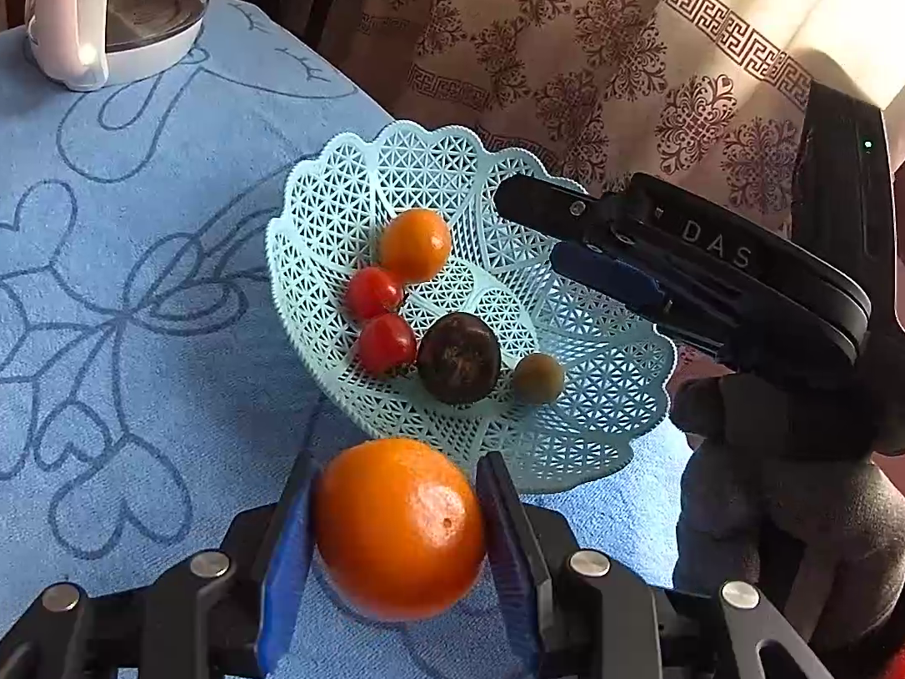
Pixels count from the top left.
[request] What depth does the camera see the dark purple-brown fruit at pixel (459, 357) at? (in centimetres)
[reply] 23.7 centimetres
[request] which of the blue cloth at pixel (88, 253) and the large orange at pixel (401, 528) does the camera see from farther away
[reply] the blue cloth
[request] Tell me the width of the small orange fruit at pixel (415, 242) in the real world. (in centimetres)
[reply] 3.7 centimetres
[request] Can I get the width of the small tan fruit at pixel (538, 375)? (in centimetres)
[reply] 2.8 centimetres
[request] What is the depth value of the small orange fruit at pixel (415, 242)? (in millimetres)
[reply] 258 millimetres
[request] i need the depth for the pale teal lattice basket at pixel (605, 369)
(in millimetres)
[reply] 267 millimetres
